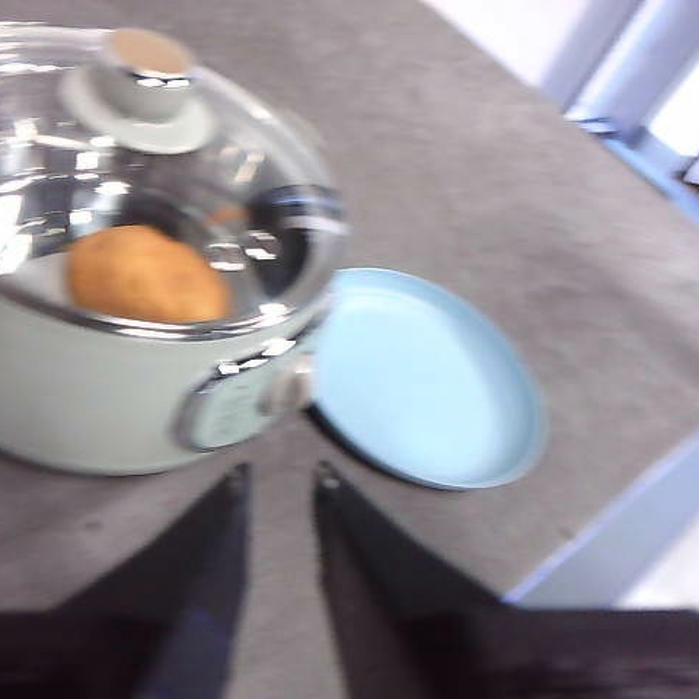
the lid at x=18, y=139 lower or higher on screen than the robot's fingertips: higher
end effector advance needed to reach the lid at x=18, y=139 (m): 0.28
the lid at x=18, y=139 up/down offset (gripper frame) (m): up: 0.05
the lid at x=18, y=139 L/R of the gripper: left
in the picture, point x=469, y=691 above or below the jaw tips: below
